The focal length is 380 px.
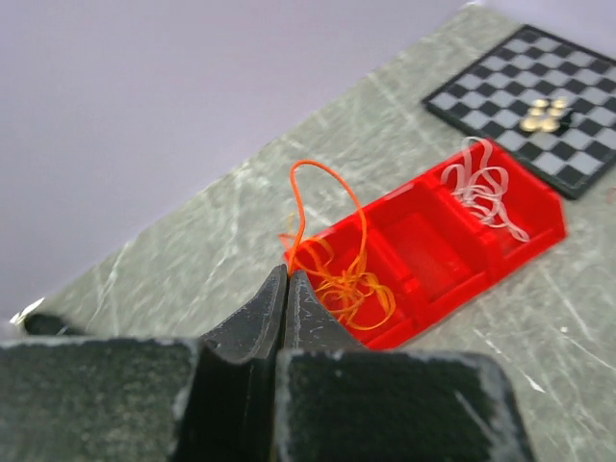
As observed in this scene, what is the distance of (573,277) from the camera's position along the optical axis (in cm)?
52.9

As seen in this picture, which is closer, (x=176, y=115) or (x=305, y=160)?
(x=176, y=115)

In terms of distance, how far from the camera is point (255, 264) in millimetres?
616

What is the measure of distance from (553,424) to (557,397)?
0.032 meters

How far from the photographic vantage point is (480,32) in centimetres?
81.8

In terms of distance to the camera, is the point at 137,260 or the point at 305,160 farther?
the point at 305,160

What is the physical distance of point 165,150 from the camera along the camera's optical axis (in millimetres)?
620

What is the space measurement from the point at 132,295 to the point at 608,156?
0.803 metres

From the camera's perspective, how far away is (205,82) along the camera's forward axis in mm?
588

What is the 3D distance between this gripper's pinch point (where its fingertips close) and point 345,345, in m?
0.072

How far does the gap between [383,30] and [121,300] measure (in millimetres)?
712

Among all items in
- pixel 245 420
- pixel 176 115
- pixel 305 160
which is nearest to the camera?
pixel 245 420

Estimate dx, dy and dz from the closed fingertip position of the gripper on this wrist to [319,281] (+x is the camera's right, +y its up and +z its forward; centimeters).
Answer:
(2.5, -5.5, 42.0)

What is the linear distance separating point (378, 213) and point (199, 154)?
33.6cm

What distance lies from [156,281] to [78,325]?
142 mm

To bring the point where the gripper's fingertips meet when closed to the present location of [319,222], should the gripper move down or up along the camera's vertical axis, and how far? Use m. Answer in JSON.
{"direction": "up", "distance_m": 0.036}

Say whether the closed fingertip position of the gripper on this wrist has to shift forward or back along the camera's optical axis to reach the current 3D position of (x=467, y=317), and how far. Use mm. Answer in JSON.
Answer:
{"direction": "forward", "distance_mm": 375}

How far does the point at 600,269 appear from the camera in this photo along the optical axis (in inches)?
20.83

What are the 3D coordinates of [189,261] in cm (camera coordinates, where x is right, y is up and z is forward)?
(-19.9, -4.7, 63.8)

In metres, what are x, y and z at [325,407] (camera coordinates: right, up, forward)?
(0.002, -0.014, 0.031)

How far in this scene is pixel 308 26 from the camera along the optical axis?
0.643 m

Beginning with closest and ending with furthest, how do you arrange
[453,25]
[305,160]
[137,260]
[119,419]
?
[119,419], [137,260], [305,160], [453,25]

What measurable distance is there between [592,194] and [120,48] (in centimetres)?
72.2

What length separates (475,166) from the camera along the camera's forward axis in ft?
1.915

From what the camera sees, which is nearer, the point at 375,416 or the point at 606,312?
the point at 375,416

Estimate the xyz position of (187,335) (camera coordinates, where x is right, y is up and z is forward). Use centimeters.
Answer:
(-18.2, -15.5, 57.3)

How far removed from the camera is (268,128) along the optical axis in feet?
2.393
